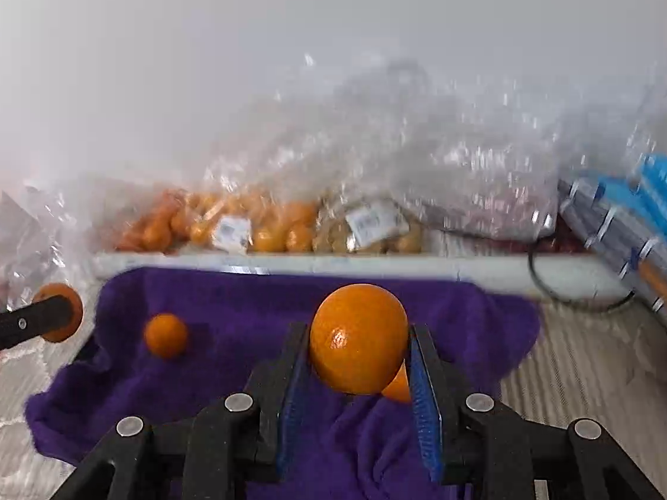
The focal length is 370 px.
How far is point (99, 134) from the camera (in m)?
0.447
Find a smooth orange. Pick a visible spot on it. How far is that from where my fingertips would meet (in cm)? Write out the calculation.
Where the fingertips would meet: at (361, 341), depth: about 12.9 cm
Smooth orange: at (357, 338), depth: about 10.4 cm
Forward = object depth - fingertip depth = 10.4 - 12.9 = -2.5 cm
Right of the fingertips: about -0.1 cm
Down from the fingertips: about -0.8 cm
Total distance = sqrt(forward^2 + right^2 + down^2) = sqrt((-2.5)^2 + (-0.1)^2 + (-0.8)^2) = 2.6 cm
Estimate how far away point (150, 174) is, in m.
0.476
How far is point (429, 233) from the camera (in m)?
0.368
